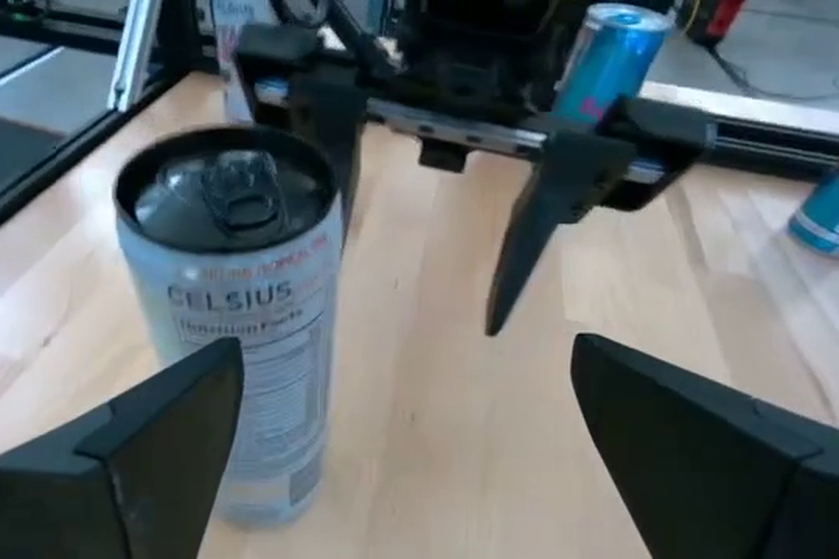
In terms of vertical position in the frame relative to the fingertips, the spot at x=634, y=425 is further down.
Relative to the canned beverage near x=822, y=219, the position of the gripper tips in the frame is lower.
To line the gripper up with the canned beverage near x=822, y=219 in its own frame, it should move 33.5 cm to the right and 3.4 cm down.
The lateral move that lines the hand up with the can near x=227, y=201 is 4.2 cm to the left.
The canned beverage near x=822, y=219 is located 43.0 cm from the end effector's fingertips.
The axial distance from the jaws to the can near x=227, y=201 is 3.0 cm.
